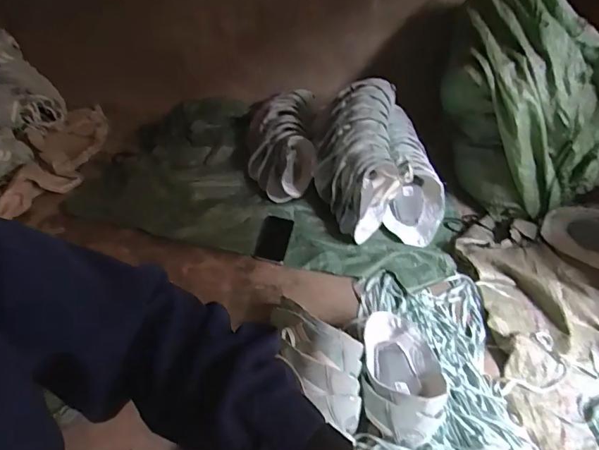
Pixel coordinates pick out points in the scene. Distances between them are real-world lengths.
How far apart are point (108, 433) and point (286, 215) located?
0.709m

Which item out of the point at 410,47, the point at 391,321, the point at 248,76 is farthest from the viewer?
the point at 248,76

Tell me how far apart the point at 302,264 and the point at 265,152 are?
39.0 centimetres

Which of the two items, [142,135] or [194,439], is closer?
[194,439]

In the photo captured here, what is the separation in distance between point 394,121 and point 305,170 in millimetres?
292

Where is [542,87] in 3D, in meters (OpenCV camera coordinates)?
(0.557, -0.315, 1.039)

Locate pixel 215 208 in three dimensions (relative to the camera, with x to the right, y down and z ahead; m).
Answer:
(-0.239, -0.046, 1.195)

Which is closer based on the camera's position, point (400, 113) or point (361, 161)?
point (361, 161)

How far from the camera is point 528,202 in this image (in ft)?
4.018

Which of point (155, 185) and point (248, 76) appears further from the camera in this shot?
point (248, 76)

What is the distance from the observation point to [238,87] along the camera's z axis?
1.600 meters

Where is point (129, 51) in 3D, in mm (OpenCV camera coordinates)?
(-531, -539, 1322)

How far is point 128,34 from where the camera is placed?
125.5 centimetres

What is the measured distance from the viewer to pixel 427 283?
1.101 metres

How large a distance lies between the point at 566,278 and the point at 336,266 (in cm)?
60.0

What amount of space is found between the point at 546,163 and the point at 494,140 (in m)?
0.140

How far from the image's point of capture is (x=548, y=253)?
123.3cm

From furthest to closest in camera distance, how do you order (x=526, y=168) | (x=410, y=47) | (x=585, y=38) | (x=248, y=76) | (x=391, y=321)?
(x=248, y=76) > (x=410, y=47) > (x=526, y=168) > (x=585, y=38) > (x=391, y=321)

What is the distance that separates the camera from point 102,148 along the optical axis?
1429mm

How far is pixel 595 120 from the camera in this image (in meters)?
1.151

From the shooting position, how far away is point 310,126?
148.8 centimetres

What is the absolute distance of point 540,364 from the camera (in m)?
0.957

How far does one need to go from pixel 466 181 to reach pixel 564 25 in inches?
18.09
